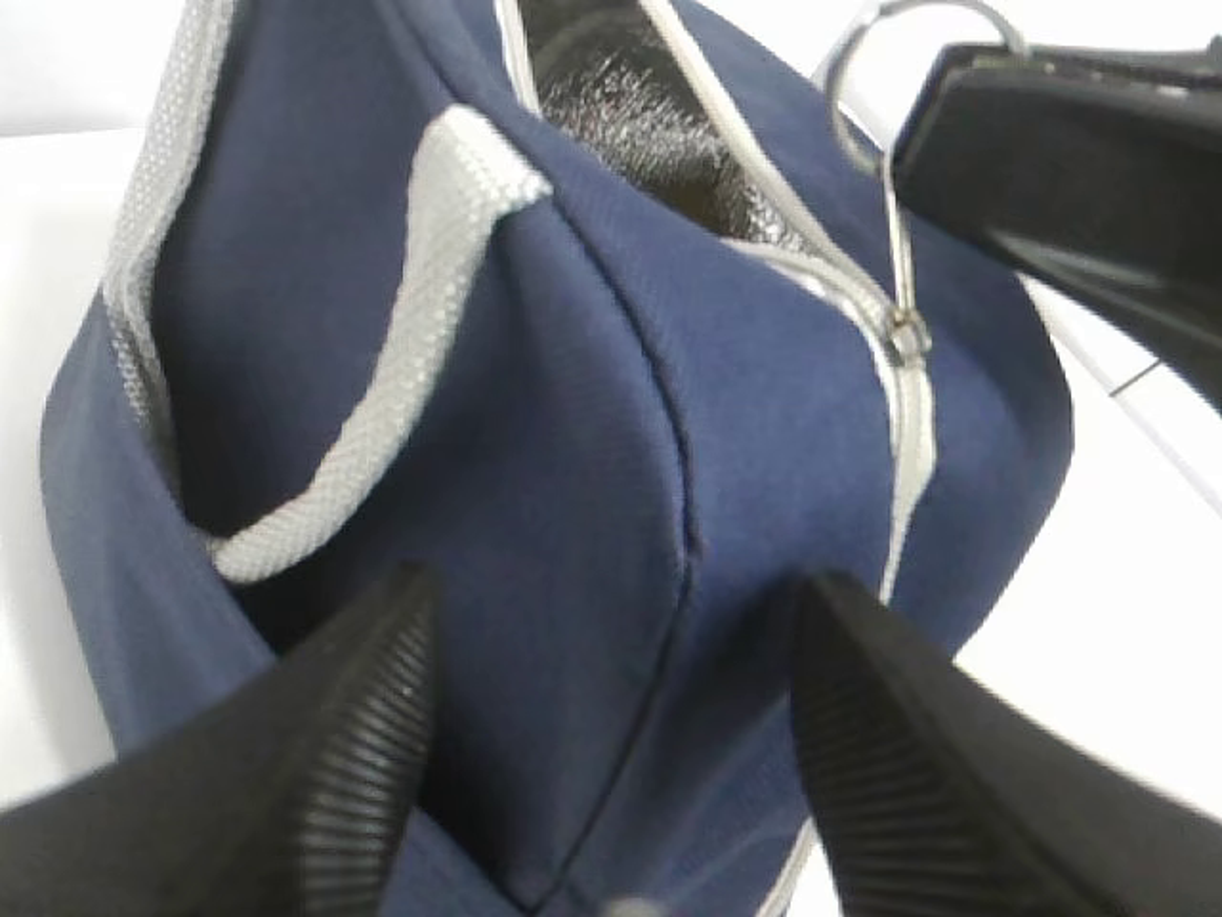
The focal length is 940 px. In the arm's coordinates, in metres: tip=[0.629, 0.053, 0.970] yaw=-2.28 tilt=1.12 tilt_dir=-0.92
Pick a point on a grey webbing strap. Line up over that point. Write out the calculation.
Grey webbing strap: pixel (384, 384)
Going straight down, the gripper lands at: (628, 674)
Offset right in the picture ≈ -0.038 m
Offset up in the picture ≈ 0.037 m
Picture right, in the arm's axes = (cos(yaw), sin(yaw)) = (cos(-2.28), sin(-2.28)) = (-0.651, -0.759)
Picture up, in the arm's axes = (-sin(yaw), cos(yaw)) = (0.759, -0.651)
Move = offset right × picture right + offset up × picture up = -0.038 × (-0.651, -0.759) + 0.037 × (0.759, -0.651) = (0.053, 0.005) m
Target = tip + move = (0.629, 0.053) + (0.053, 0.005) = (0.682, 0.058) m
Length of the move = √(0.053² + 0.005²) = 0.053 m
Already lined up (within 0.02 m)? 0.053 ≥ 0.02, so no
